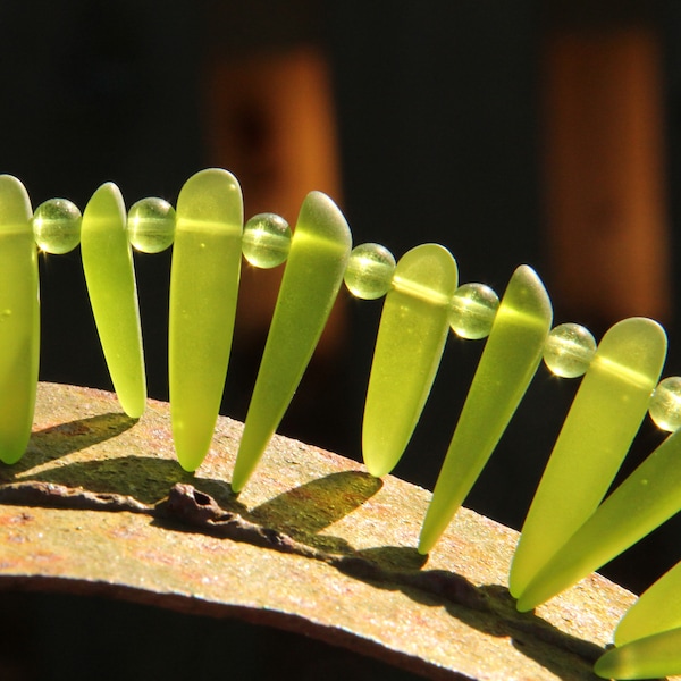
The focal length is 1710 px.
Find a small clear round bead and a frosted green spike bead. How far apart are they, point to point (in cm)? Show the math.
Small clear round bead: at (473, 311), depth ≈ 12.3 cm
Frosted green spike bead: at (202, 307), depth ≈ 12.4 cm
Gap across the image ≈ 2.0 cm
Depth gap = 12.4 - 12.3 = 0.1 cm
Straight-line distance = √(gap across the image² + depth gap²) = √(2.0² + 0.1²) = 2.0 cm
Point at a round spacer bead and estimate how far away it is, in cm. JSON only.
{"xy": [151, 225], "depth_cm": 12.5}
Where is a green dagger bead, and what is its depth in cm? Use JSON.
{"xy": [295, 324], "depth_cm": 12.3}
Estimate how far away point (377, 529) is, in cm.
12.6
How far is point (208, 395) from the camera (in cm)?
12.5
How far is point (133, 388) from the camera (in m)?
0.131
